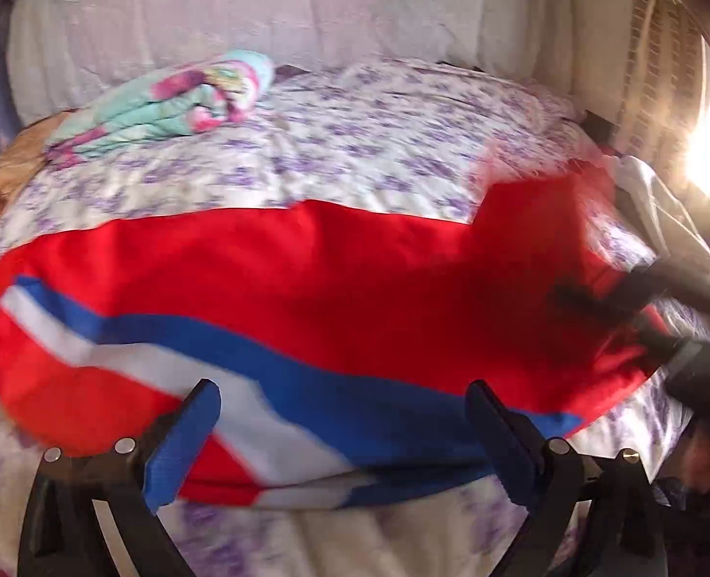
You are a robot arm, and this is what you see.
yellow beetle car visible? No.
the point at (197, 93) further from lens than the point at (301, 308) Yes.
Could you work out the distance between the point at (414, 426) and the point at (142, 236)? In centimeters, please. 18.4cm.
flowered bed visible? Yes.
